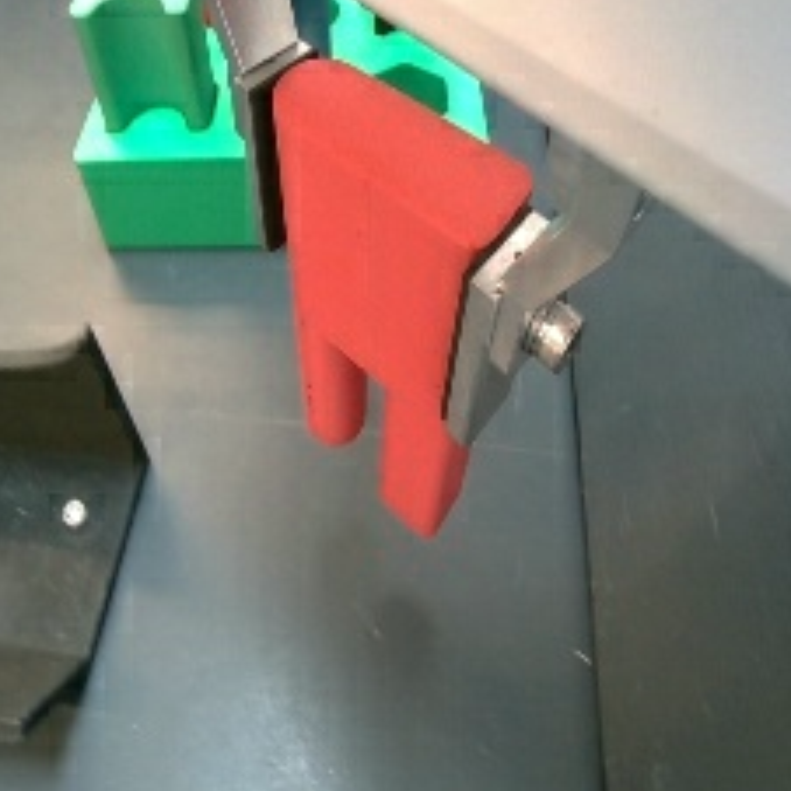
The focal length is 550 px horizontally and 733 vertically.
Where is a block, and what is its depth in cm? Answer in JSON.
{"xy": [141, 33], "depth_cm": 29.3}
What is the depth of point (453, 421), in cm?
13.7
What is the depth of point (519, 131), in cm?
38.1
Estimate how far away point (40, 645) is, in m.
0.226
